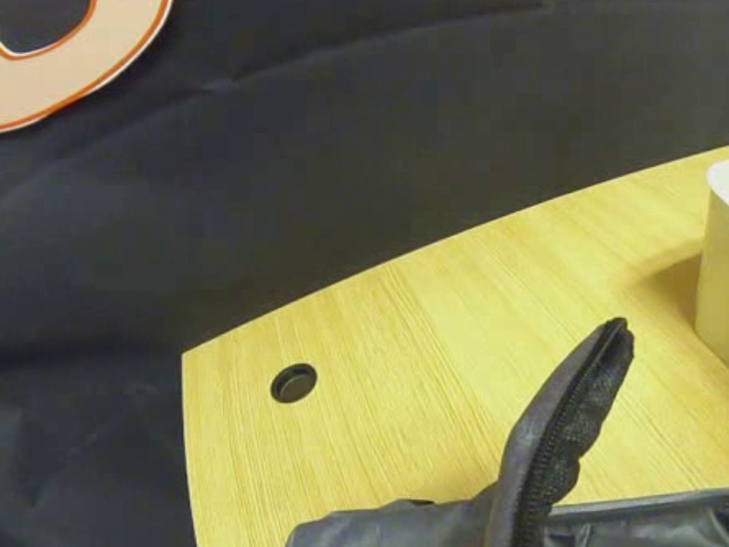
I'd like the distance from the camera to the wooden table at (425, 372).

0.531 m

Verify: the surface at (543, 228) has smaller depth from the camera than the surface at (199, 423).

no

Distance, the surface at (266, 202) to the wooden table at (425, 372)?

0.283 m

